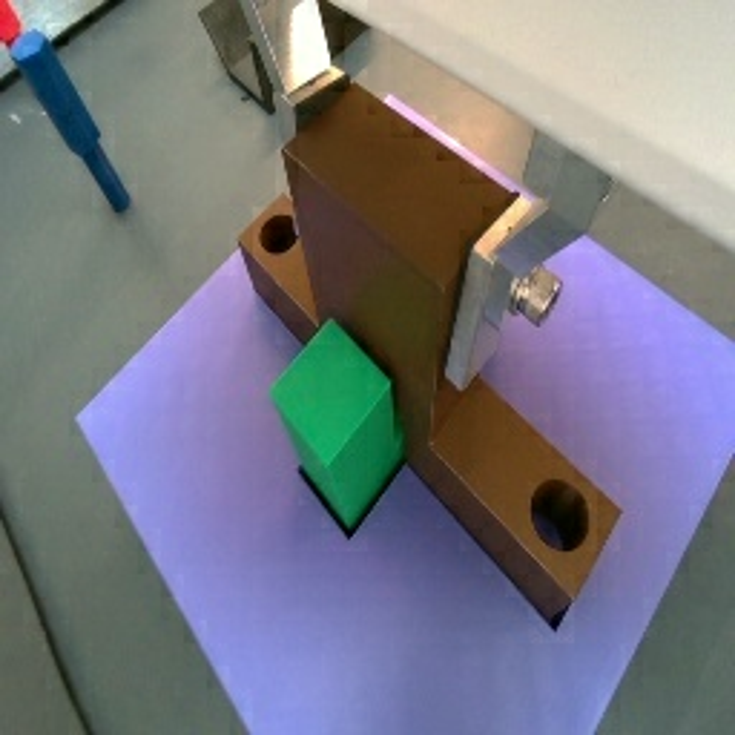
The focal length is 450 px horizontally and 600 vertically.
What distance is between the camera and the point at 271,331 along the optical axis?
0.748 ft

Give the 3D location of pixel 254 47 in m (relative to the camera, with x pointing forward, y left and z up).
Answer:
(0.336, 0.079, 0.183)

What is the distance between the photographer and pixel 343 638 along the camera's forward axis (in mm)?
173

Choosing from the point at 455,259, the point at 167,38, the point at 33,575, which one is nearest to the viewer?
the point at 455,259

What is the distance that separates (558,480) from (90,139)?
13.06 inches

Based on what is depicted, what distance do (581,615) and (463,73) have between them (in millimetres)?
157

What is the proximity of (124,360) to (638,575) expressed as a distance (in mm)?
300

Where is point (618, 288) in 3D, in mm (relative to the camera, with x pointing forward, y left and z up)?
(217, -126, 30)

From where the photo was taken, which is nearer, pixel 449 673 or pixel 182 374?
pixel 449 673

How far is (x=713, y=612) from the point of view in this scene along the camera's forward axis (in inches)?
8.24

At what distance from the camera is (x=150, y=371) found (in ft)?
0.743

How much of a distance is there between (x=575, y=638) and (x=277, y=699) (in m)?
0.112

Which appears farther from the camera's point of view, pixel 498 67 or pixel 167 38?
pixel 167 38

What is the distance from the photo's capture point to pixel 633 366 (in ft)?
0.661

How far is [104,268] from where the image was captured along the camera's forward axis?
1.085ft

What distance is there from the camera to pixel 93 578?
0.809 ft

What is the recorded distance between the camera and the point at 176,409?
0.217 meters

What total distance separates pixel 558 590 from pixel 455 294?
92mm

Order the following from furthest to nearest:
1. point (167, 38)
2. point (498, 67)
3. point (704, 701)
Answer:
point (167, 38) > point (704, 701) > point (498, 67)

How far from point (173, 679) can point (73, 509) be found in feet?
0.332

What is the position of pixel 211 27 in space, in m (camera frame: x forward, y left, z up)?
(0.380, 0.126, 0.220)

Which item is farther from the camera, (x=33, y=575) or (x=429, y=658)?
(x=33, y=575)

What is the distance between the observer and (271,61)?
0.136 metres
